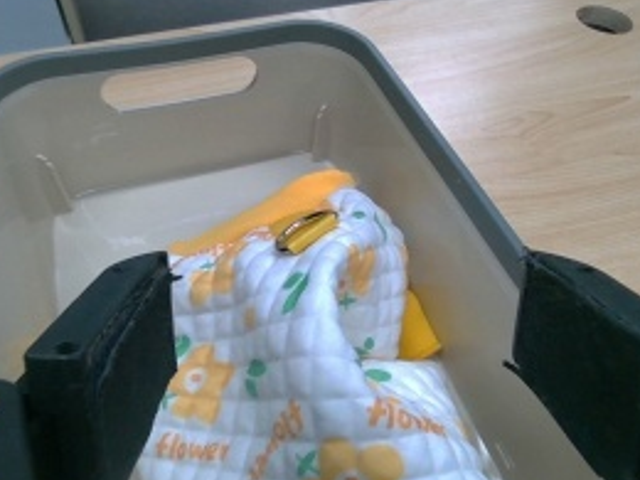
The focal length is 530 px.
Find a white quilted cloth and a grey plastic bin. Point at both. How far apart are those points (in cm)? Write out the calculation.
White quilted cloth: at (311, 454), depth ≈ 14.5 cm
Grey plastic bin: at (104, 173), depth ≈ 30.9 cm
Gap across the image ≈ 15.2 cm
Depth gap = 30.9 - 14.5 = 16.4 cm
Straight-line distance = √(gap across the image² + depth gap²) = √(15.2² + 16.4²) = 22.4 cm
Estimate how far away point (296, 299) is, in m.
0.162
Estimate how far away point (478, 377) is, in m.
0.228
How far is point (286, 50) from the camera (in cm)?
29.0
